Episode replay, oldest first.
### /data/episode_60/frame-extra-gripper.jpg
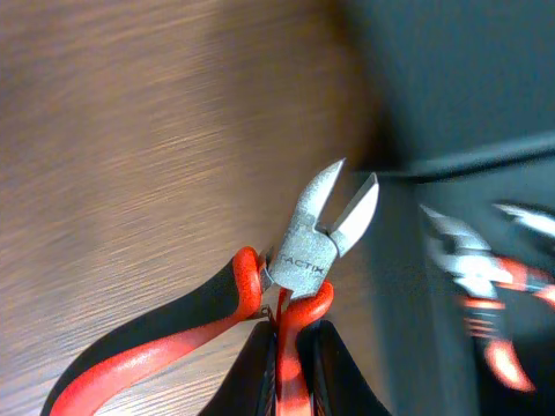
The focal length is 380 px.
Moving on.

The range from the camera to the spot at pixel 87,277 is 194 mm.
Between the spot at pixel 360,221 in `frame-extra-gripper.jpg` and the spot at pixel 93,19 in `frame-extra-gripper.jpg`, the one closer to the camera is the spot at pixel 360,221 in `frame-extra-gripper.jpg`.
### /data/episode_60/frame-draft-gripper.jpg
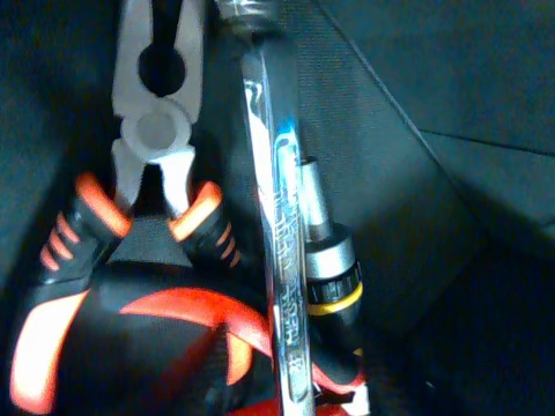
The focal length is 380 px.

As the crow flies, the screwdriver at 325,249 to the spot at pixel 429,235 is 66 mm.
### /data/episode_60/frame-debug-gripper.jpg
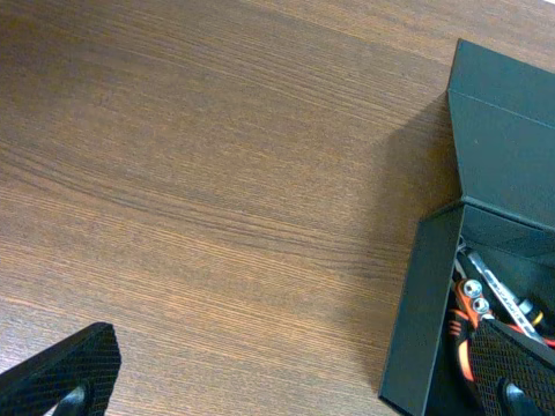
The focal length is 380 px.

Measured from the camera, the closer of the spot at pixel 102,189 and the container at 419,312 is the container at 419,312.
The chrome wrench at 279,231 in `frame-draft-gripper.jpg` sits 89 mm from the camera.
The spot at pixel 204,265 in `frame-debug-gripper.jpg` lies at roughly 360 mm from the camera.
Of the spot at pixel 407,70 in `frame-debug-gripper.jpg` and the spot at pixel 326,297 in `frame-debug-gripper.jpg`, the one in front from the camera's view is the spot at pixel 326,297 in `frame-debug-gripper.jpg`.
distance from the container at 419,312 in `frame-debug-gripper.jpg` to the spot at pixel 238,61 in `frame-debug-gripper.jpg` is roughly 318 mm
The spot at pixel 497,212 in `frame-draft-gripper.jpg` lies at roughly 139 mm from the camera.
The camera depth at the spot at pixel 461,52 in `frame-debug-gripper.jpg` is 447 mm.
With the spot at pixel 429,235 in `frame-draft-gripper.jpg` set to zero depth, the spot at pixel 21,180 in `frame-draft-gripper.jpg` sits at -57 mm.
